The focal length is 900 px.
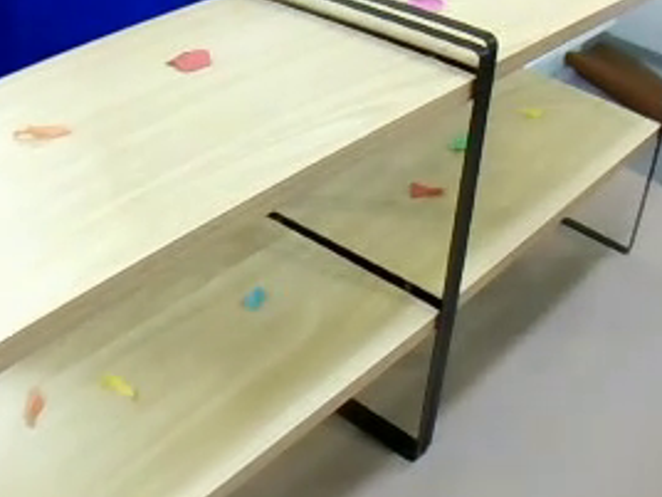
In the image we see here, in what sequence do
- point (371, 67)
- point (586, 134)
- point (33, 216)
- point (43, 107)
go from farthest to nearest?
1. point (586, 134)
2. point (371, 67)
3. point (43, 107)
4. point (33, 216)

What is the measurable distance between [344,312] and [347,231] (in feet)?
0.319

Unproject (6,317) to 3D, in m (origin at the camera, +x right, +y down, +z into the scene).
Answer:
(-0.126, 0.025, 0.333)

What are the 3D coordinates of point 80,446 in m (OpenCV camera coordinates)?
(-0.148, 0.116, 0.508)

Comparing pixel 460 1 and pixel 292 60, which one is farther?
pixel 460 1

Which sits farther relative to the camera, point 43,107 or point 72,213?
point 43,107

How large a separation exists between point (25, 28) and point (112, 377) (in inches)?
12.81

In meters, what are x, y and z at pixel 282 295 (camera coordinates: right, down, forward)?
(-0.034, 0.033, 0.632)

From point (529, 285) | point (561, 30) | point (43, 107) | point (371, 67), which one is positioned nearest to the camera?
point (43, 107)

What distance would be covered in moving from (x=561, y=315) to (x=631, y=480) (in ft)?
0.692

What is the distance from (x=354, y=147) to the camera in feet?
1.508

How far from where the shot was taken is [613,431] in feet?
2.496

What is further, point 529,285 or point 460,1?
point 529,285

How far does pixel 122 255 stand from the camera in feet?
1.209

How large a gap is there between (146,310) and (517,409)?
0.349 metres

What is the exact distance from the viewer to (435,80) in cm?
51.9

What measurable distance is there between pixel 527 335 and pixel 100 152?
53.4 cm

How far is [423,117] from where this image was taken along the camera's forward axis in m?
0.501

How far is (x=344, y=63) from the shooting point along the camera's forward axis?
52.6 cm

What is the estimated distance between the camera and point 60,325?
0.346 meters

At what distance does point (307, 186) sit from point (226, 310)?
0.200 m

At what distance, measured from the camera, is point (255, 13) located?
1.917 ft

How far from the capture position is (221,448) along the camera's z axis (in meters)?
0.516
